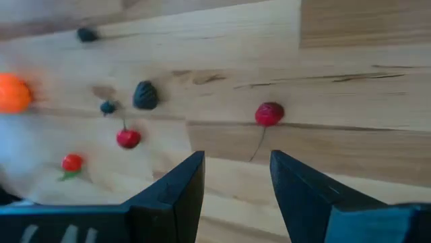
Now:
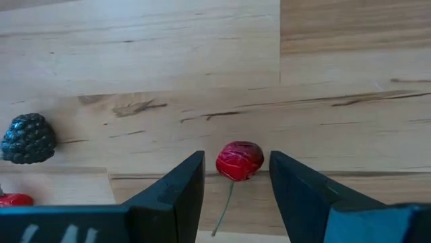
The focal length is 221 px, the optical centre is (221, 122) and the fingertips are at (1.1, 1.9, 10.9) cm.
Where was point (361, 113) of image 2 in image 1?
[353, 87]
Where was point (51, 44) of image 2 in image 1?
[160, 39]
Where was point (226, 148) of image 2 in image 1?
[261, 106]
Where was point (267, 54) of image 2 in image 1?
[290, 47]
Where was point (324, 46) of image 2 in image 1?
[329, 42]
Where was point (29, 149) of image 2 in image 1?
[144, 102]
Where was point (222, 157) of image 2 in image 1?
[258, 112]
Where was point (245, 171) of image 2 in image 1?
[272, 119]
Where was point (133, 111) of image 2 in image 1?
[204, 81]
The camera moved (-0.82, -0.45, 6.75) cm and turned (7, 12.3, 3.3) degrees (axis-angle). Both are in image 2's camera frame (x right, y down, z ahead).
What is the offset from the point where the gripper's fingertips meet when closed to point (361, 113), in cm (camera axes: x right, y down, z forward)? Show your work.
In image 1: (353, 87)
Lens distortion: small
Corrected for the turn = (353, 87) rotated by (-7, -12.3, -3.3) degrees = (293, 111)
Parallax in x = 293 - 361 = -68 px
Pixels from centre = 293 - 221 = 72 px
Depth = (focal length * move right - pixels from centre * move ahead) / parallax = (221 * (-0.82) - 72 * 6.75) / (-68) = (-181.22 - 486) / (-68) = -667.22 / (-68) = 9.8 cm
Right of the camera = (x - centre x) * depth / focal length = (361 - 221) * 9.8 / 221 = 6.2 cm
Down from the camera = (y - centre y) * depth / focal length = (113 - 122) * 9.8 / 221 = -0.4 cm
From the fingertips = (right, down, depth) - fingertips = (6.2, -0.4, 9.8) - (1.1, 1.9, 10.9) = (5.1, -2.3, -1.1) cm
Would the fingertips close on that exact spot? no
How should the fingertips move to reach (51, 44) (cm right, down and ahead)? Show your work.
In image 1: (160, 39)
Lens distortion: small
Corrected for the turn = (160, 39) rotated by (-7, -12.3, -3.3) degrees = (104, 68)
Parallax in x = 104 - 51 = 53 px
Pixels from centre = 104 - 221 = -117 px
Depth = (focal length * move right - pixels from centre * move ahead) / parallax = (221 * (-0.82) - (-117) * 6.75) / 53 = (-181.22 - (-789.75)) / 53 = 608.53 / 53 = 11.5 cm
Right of the camera: about -9.0 cm
Down from the camera: about -4.1 cm
From the fingertips = (right, down, depth) - fingertips = (-9.0, -4.1, 11.5) - (1.1, 1.9, 10.9) = (-10.1, -6.0, 0.6) cm
Would the fingertips close on that exact spot? no
